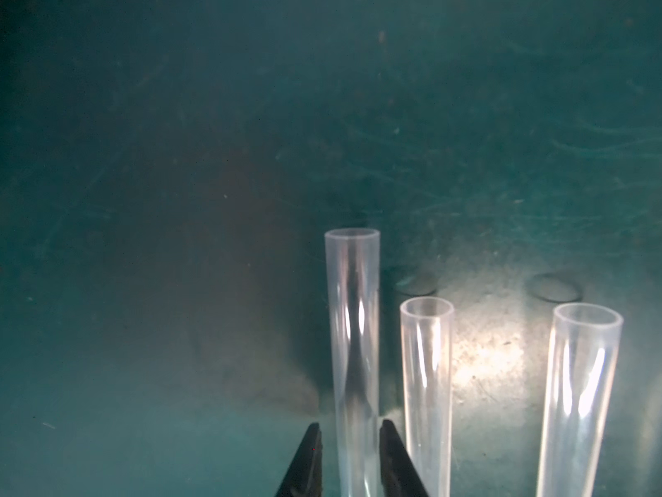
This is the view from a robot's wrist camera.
Prompt: What translation, sideways and vertical only, points the jaws at the outermost tube at (354,327)?
Response: Right 0.1cm and up 3.0cm.

Prompt: Give me the range from the camera to the outermost tube at (354,327).
Response: 8.9cm.

